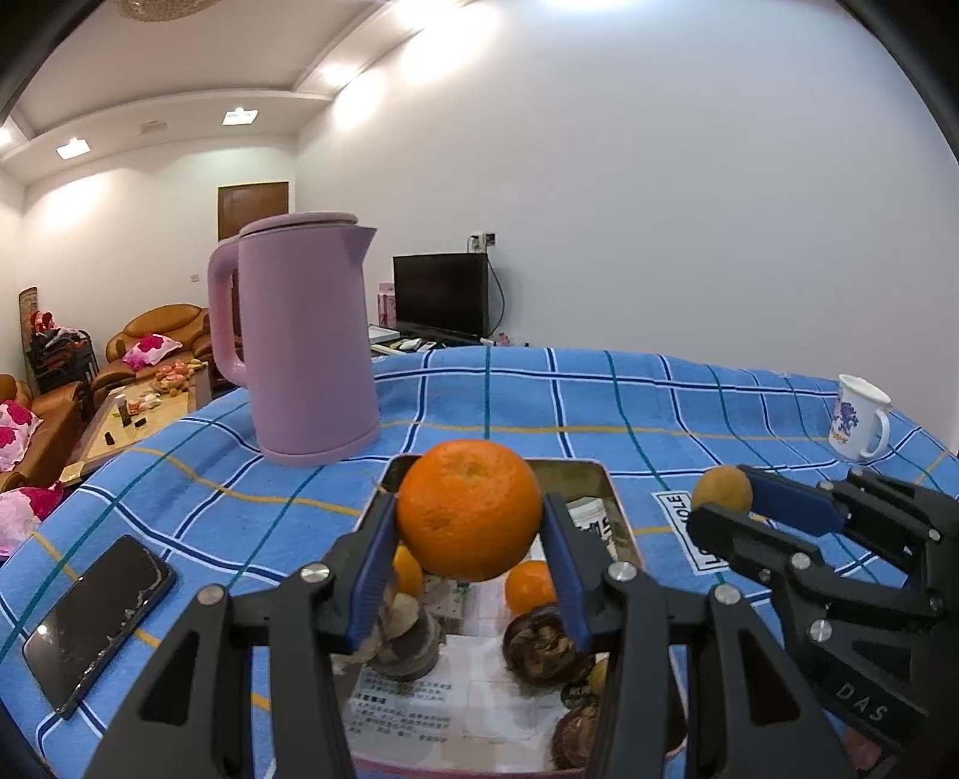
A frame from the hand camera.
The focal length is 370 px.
What are the coordinates, in inches, of the pink kettle in a camera-centered frame with axes x forward, y right, z down?
Answer:
11.6, -5.7, -1.4
Estimate the offset from the camera to the television in inches, expressed along x forward, y right, z down.
Answer:
77.4, -6.2, -26.1
